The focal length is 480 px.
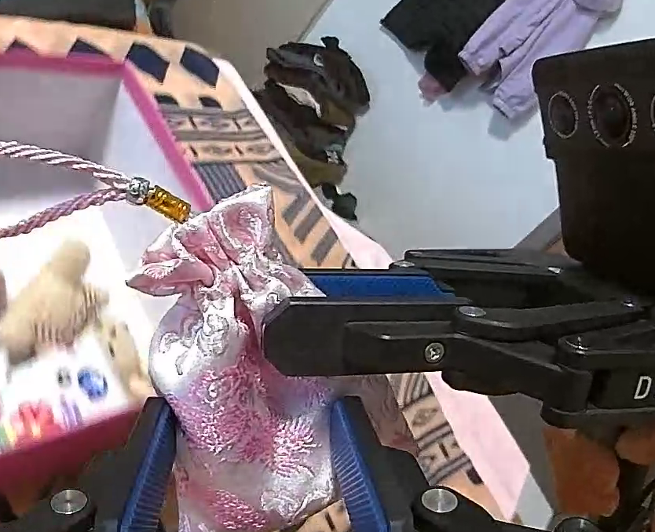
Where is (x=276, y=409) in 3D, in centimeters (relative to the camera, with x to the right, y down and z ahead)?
(-1.2, 3.6, 11.6)

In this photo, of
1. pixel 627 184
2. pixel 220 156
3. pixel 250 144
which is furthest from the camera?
pixel 250 144

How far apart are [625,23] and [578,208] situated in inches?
57.05

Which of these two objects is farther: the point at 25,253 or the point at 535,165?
the point at 535,165

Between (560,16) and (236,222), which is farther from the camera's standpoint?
(560,16)

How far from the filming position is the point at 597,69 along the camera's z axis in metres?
0.13

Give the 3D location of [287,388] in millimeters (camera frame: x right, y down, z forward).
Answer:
(-10, 30, 117)

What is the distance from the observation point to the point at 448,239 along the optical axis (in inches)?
63.51

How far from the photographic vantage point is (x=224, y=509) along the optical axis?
4.37 inches

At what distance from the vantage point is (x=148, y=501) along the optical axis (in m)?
0.08

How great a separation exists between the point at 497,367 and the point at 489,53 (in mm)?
1417

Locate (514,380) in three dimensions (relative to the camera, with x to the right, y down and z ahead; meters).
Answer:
(0.041, 0.024, 0.099)

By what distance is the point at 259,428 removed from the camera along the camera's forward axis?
0.373 feet

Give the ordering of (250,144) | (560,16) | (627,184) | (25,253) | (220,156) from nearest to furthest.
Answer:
1. (627,184)
2. (25,253)
3. (220,156)
4. (250,144)
5. (560,16)

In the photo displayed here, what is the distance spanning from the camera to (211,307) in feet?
0.35

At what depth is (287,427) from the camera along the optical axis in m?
0.12

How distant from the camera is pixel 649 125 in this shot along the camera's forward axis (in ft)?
0.39

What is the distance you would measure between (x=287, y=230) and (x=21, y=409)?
33.4 centimetres

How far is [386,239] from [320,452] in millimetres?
1651

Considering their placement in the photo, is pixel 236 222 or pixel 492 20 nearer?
pixel 236 222

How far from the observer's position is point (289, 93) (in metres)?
1.59

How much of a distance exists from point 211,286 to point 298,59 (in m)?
1.62

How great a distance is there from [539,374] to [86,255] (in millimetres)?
252
